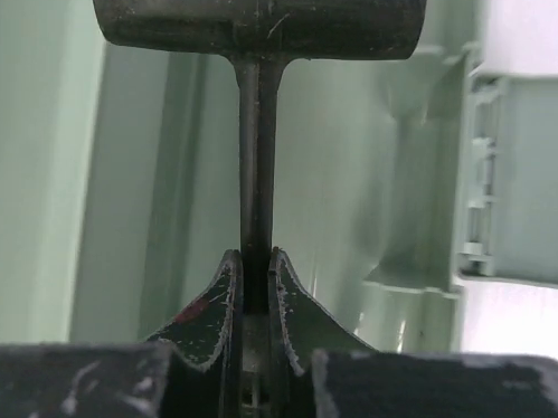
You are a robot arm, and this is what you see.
From the lens, the spot at pixel <294, 226> is about 12.2 inches away.
distance from the spot at pixel <531, 290> to the spot at pixel <525, 331> is roughly 1.0 inches
Along the camera's viewing axis, the spot at pixel <525, 331> is 10.4 inches out.
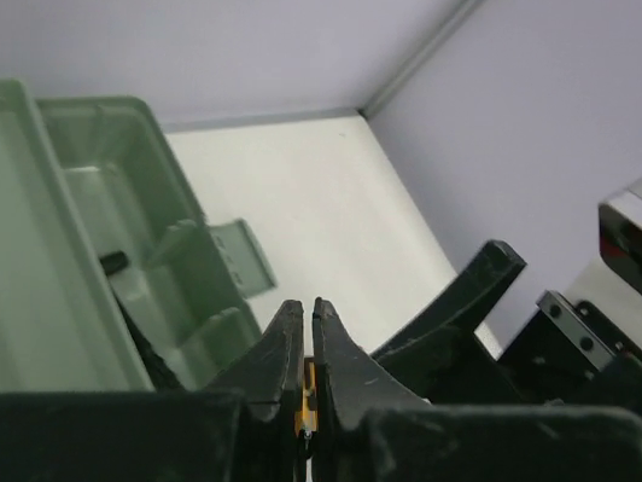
From the lens, the spot at pixel <22, 291> is about 13.7 inches away.
distance from the spot at pixel <636, 288> to the spot at pixel <177, 471> is roughly 8.6 inches
Along the camera's viewing axis, the spot at pixel <156, 237> is 21.9 inches out.
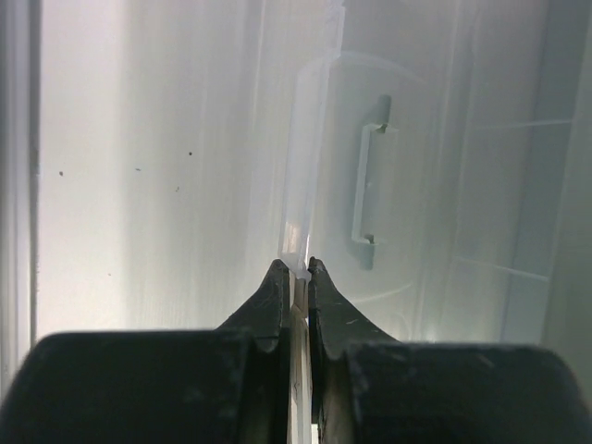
From the lens, the spot at pixel <162, 125> is about 11.0 inches away.
distance from the spot at pixel <16, 41> to the spot at pixel <491, 316> is roughly 18.2 inches
Along the camera's viewing axis, the spot at pixel <16, 41> is 10.3 inches out.
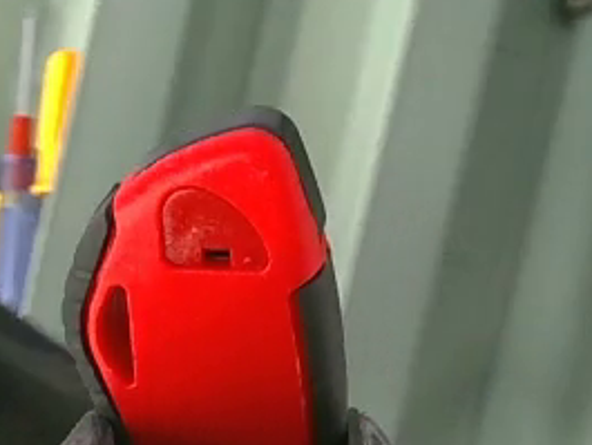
From the lens, the spot at pixel <262, 128> is about 4.5 inches away.
distance from the spot at pixel <148, 83> to the spot at pixel <7, 36> is roughly 6.4 inches
Along the camera's viewing axis, the spot at pixel <7, 36> is 20.3 inches out.
